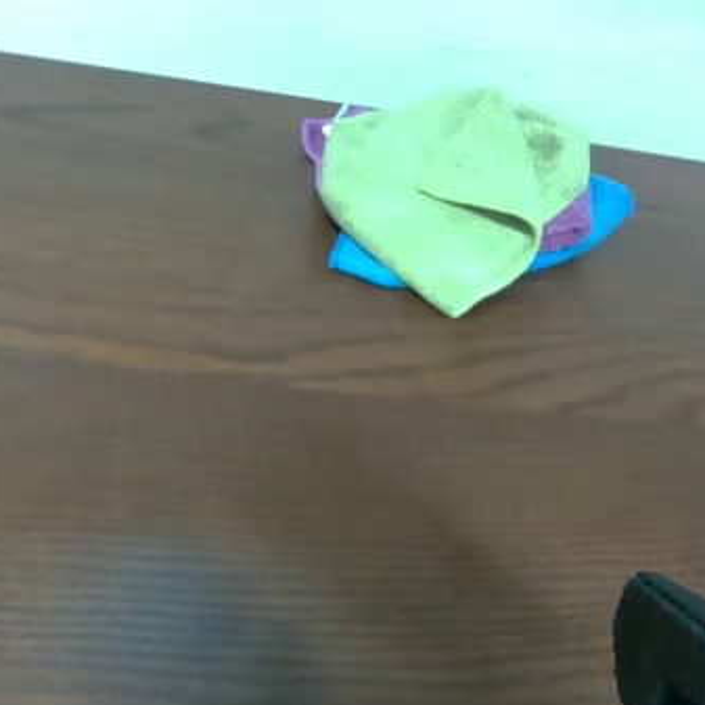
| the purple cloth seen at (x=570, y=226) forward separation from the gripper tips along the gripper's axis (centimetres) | 34.2 |
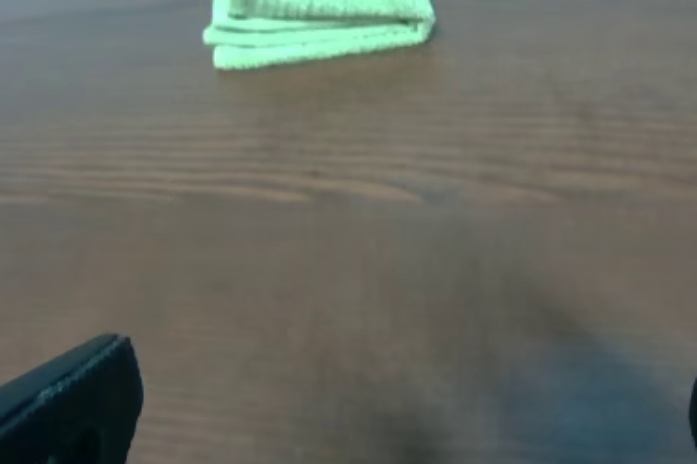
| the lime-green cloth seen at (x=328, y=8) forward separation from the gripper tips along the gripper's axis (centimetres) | 35.6 |
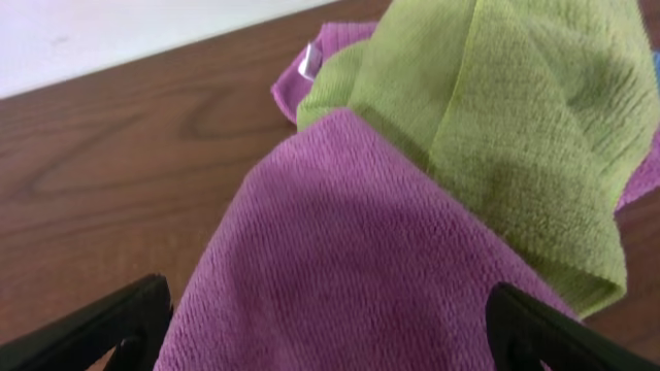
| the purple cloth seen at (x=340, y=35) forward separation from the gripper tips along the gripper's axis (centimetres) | 18.4 |
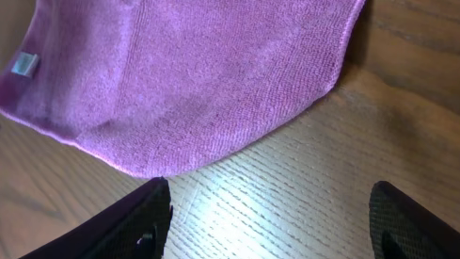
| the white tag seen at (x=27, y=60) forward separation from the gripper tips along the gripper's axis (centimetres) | 19.3 |
